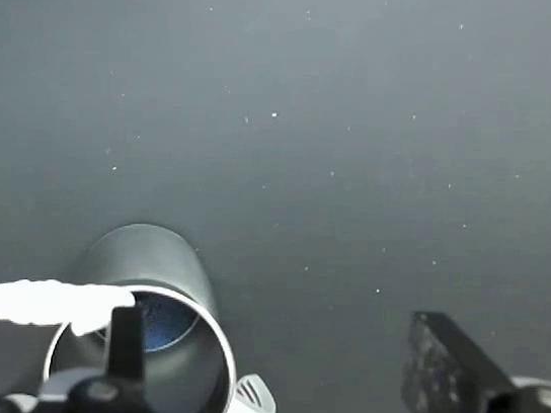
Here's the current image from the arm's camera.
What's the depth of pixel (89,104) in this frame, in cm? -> 53.1 cm.
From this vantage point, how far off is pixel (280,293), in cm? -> 56.6 cm.
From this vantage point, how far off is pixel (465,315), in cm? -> 59.2 cm.
